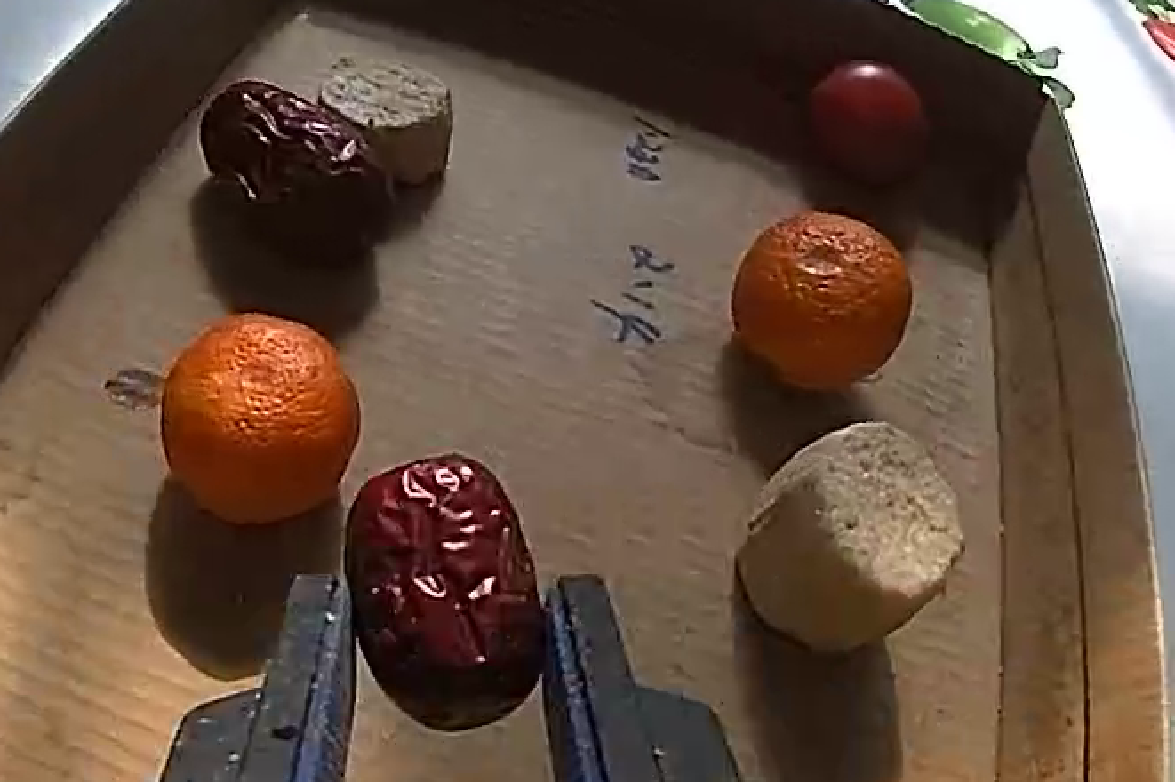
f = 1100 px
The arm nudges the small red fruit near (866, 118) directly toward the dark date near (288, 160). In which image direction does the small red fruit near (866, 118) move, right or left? Left
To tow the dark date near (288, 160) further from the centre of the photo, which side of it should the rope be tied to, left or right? Left
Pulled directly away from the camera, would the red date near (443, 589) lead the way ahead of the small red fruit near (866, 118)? No
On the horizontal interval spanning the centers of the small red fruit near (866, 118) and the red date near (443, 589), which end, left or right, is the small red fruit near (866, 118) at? Right
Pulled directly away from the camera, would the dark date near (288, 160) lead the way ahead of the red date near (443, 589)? Yes
